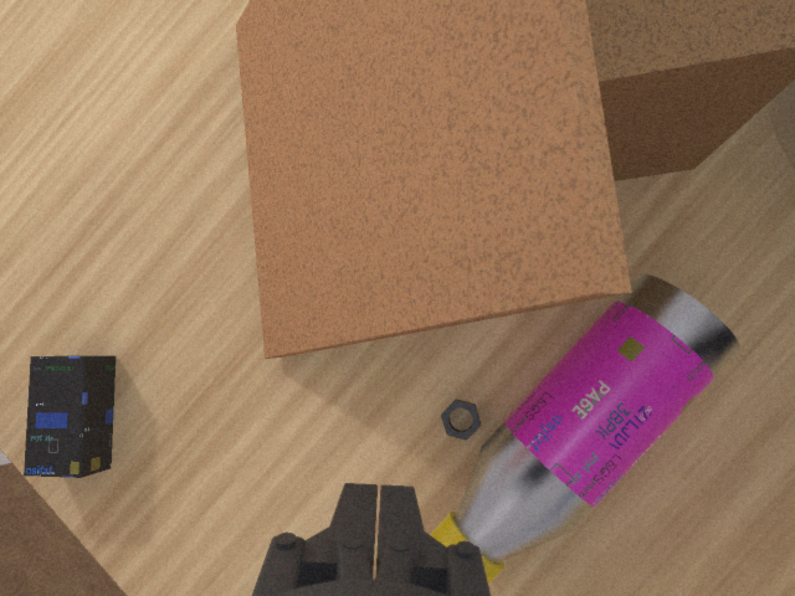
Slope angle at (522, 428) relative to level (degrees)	51
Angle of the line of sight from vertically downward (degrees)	10
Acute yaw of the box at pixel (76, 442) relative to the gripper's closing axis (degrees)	87
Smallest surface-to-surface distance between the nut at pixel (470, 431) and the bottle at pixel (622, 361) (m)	0.01
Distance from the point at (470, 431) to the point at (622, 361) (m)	0.08
